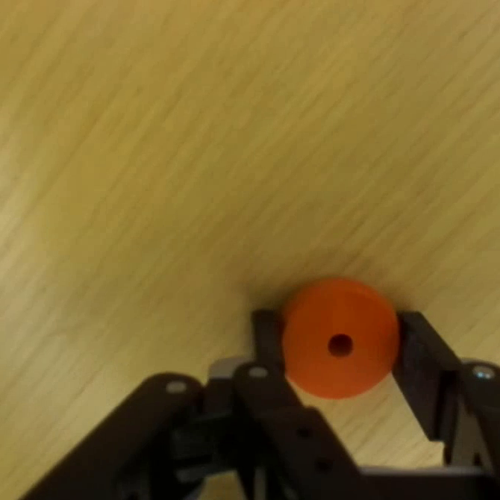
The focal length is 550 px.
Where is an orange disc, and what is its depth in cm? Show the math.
Position in the image: (342, 327)
Opposite edges: (341, 278), (341, 398)
Span in the image = 398 - 278 = 120 px
Real span ≈ 3.6 cm
Distance from the camera = focal length · real span / span in the image = 550 · 3.6 / 120 = 16.5 cm
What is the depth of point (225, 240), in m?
0.162
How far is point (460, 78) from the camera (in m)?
0.149
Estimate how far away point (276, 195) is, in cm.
15.8
